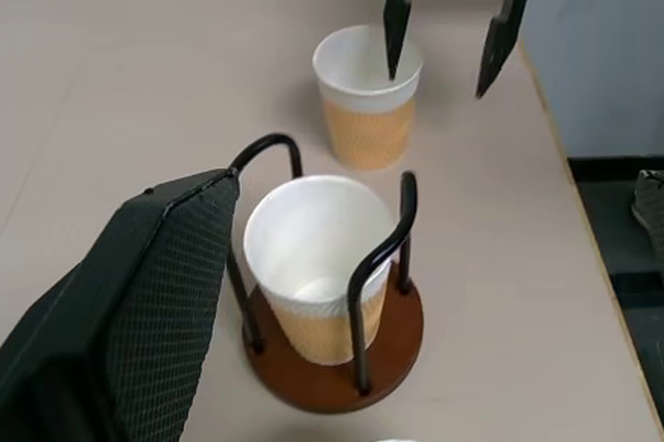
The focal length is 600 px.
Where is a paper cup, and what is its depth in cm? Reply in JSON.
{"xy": [369, 107], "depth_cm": 37.8}
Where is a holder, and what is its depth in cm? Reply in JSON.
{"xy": [347, 388], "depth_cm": 32.6}
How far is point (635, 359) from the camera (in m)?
0.343
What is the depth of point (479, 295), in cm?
37.0
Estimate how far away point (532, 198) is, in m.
0.420
